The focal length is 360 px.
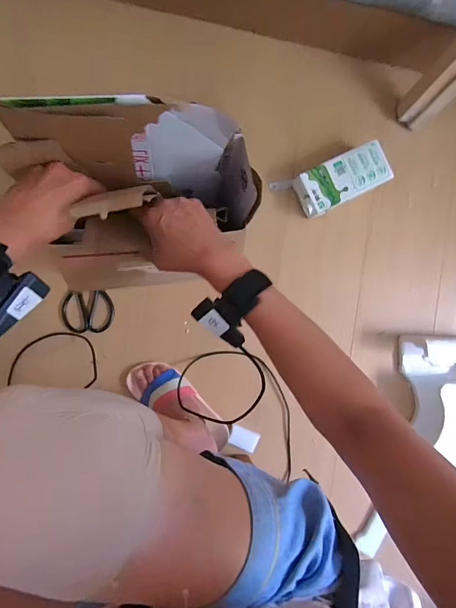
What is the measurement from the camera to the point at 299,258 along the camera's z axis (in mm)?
800

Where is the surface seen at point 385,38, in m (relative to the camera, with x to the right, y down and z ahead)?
(0.331, -0.560, 0.748)

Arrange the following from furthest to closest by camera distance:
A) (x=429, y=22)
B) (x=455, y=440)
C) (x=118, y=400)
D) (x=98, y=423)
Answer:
(x=455, y=440) → (x=429, y=22) → (x=118, y=400) → (x=98, y=423)

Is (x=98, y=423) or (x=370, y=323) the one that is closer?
(x=98, y=423)

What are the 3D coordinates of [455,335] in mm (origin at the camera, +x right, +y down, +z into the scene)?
(541, 74, 846)

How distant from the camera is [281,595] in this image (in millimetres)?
347

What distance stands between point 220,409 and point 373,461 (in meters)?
0.497

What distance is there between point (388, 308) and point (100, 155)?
0.697 meters

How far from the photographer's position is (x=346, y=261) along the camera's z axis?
81.4cm

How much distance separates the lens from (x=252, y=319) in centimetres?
38.6

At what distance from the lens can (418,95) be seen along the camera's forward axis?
0.778m

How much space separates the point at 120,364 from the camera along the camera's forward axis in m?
0.752

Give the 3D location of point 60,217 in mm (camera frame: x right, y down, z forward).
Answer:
(-179, -93, 381)

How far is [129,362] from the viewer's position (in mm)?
755

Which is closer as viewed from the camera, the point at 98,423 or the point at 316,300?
the point at 98,423

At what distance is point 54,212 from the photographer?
37.8 cm

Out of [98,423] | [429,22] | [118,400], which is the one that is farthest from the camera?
[429,22]

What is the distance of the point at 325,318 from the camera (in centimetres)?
80.5

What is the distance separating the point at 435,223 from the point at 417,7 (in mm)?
433

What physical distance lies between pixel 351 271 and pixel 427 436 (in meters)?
0.380

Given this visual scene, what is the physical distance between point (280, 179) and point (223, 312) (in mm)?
533

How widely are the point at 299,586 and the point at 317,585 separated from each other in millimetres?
20

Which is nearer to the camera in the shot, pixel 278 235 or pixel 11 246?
pixel 11 246
